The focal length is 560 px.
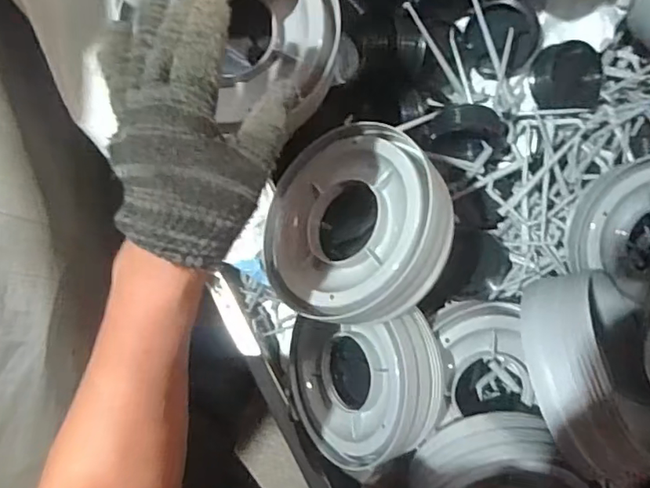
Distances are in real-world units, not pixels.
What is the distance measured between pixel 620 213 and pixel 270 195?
31.9 centimetres

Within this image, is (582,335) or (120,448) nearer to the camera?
(120,448)

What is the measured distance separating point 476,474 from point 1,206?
0.468 meters

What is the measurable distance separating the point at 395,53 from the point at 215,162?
0.987 ft

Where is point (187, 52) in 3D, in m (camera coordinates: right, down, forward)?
(-0.070, -0.097, 0.287)

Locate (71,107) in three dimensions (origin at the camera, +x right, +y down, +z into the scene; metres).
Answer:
(-0.206, -0.111, 0.460)

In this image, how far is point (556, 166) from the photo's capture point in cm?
54.0

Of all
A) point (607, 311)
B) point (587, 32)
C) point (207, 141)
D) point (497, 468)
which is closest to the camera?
point (207, 141)

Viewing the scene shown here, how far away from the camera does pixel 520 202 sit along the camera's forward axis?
53.6cm

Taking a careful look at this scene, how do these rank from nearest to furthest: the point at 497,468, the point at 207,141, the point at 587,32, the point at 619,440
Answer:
the point at 207,141, the point at 619,440, the point at 497,468, the point at 587,32

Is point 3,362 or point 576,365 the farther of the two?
point 3,362

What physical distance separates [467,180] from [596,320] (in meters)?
0.178

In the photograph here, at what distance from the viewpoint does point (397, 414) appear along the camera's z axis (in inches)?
17.14

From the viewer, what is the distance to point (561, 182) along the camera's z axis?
543mm

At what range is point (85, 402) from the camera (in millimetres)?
308

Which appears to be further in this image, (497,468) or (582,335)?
(497,468)

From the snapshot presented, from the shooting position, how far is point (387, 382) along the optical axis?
0.452 m

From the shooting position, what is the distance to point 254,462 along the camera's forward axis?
789 millimetres

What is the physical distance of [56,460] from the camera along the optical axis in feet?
1.015

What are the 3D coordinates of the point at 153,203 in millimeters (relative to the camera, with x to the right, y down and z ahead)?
(-89, -21, 290)

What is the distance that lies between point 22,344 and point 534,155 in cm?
52.4

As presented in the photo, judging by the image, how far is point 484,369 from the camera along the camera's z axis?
21.60 inches

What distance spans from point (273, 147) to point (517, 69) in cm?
33.6
